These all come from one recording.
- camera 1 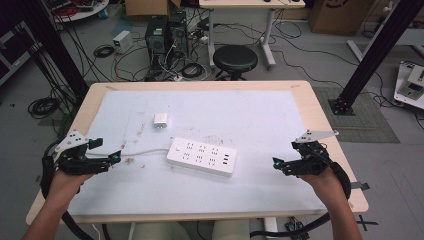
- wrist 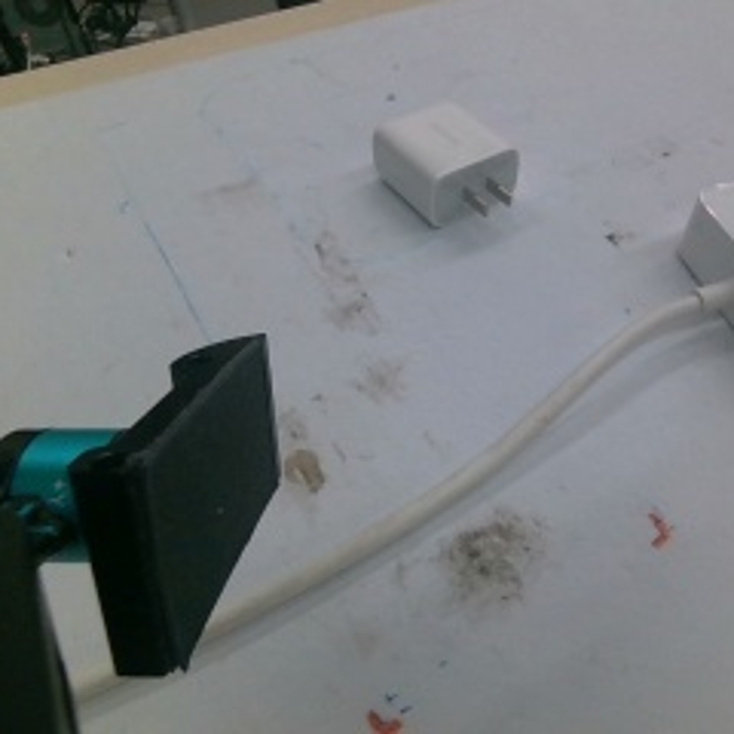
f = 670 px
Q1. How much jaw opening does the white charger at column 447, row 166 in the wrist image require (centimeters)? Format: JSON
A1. {"result_cm": 5.4}

